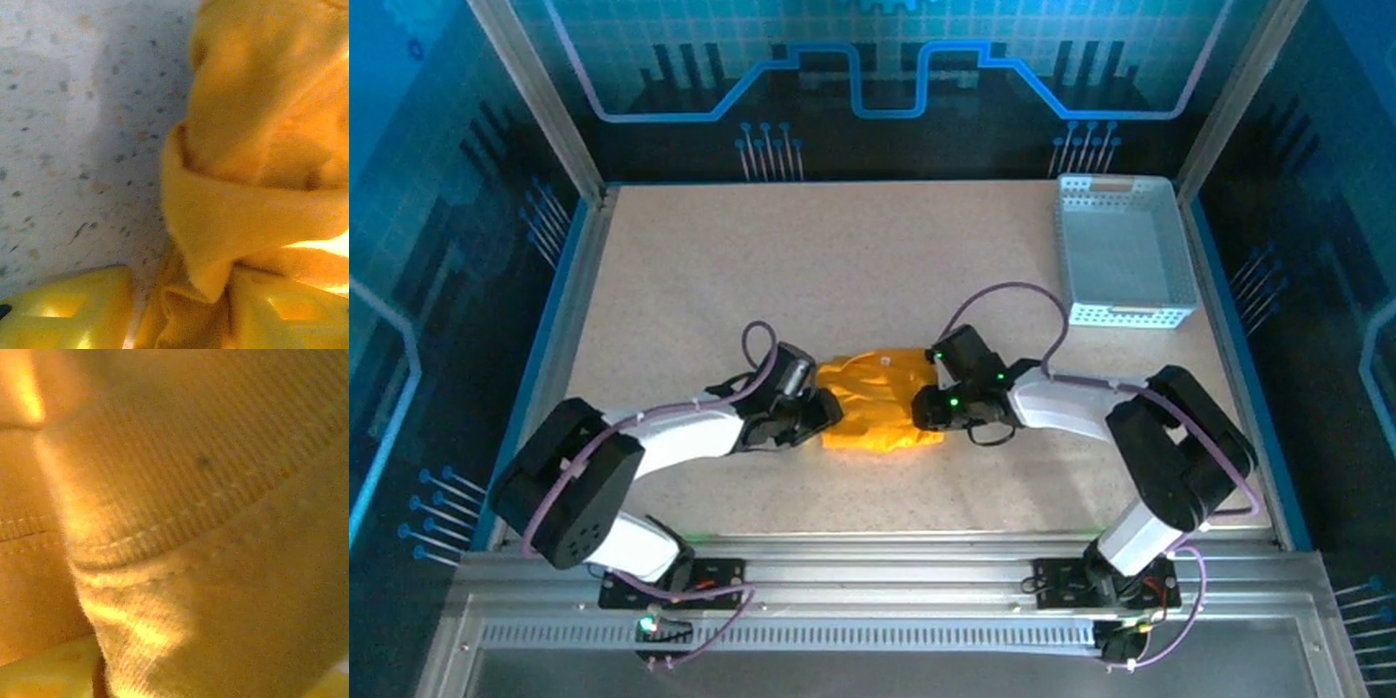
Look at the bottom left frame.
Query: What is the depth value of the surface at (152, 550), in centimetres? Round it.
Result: Somewhere near 7 cm.
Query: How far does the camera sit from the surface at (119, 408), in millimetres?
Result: It's 70 mm away.
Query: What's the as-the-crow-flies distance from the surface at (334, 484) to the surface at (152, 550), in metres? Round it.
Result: It comes to 0.03 m.
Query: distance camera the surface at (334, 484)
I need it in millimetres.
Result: About 63 mm from the camera.
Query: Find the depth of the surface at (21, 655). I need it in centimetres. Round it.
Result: It's 9 cm away.
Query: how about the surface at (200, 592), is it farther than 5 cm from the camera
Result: Yep.
